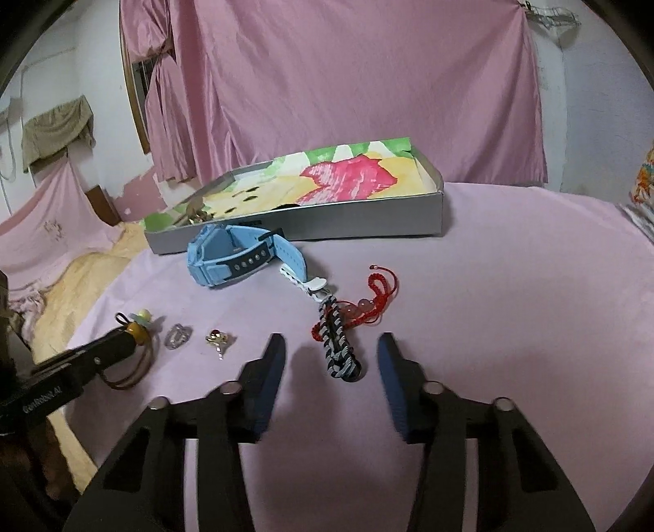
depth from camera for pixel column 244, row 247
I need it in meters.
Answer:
About 0.214 m from the camera.
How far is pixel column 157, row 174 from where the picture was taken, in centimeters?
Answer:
I'd say 133.1 cm.
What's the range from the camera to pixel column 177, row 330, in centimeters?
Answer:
16.0 cm from the camera.
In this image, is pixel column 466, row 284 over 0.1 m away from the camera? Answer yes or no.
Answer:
Yes.
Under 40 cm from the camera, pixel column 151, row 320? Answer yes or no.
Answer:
Yes.
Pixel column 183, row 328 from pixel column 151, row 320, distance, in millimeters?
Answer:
The distance is about 48 mm.
